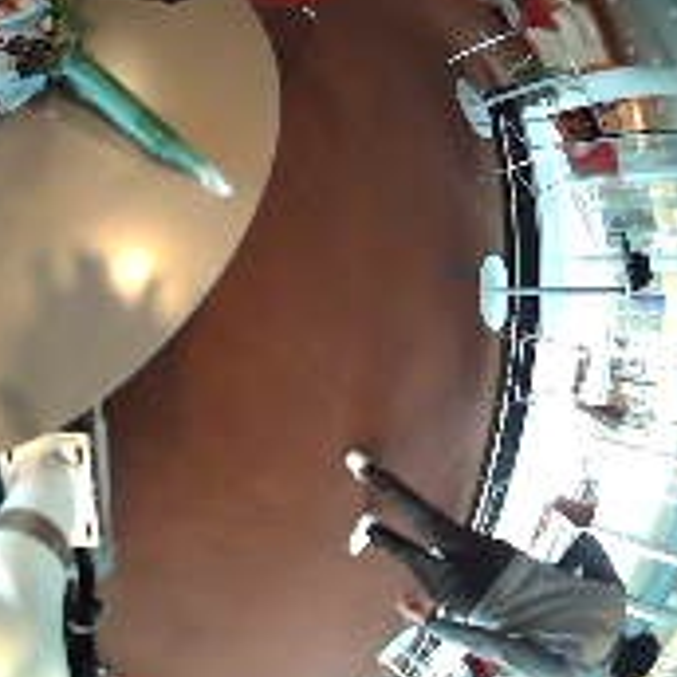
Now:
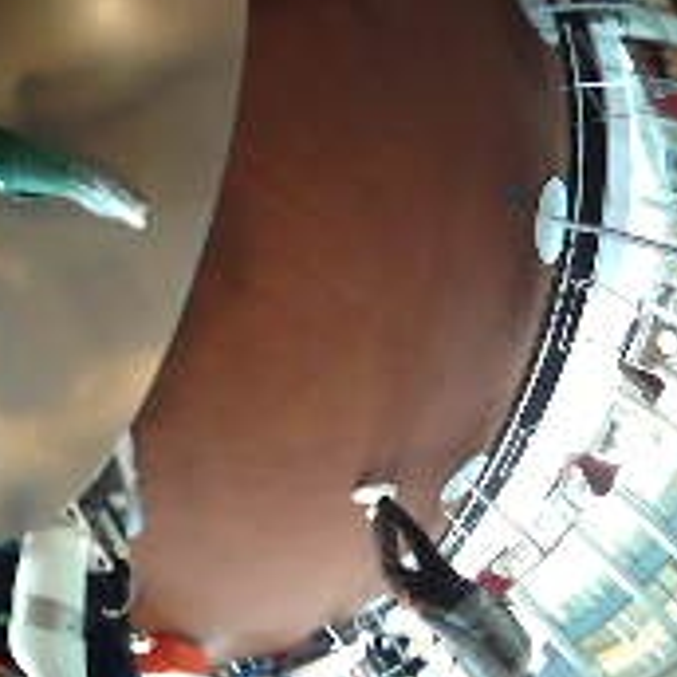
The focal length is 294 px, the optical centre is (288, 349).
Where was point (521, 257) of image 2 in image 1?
[470, 327]
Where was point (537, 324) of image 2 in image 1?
[492, 389]
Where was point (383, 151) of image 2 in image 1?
[345, 238]
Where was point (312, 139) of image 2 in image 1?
[291, 226]
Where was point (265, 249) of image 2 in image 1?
[250, 311]
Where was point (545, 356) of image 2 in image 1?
[505, 417]
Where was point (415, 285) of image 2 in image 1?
[376, 350]
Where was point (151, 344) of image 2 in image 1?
[218, 267]
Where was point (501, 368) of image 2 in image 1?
[466, 431]
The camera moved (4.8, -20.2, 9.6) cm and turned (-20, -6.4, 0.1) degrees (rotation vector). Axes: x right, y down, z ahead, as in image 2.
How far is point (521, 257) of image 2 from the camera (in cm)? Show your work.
In image 1: (470, 327)
Lens distortion: too large to triangulate
Depth ~ 143.8 cm
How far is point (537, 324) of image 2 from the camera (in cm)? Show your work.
In image 1: (492, 389)
Lens distortion: too large to triangulate
Depth ~ 181.1 cm
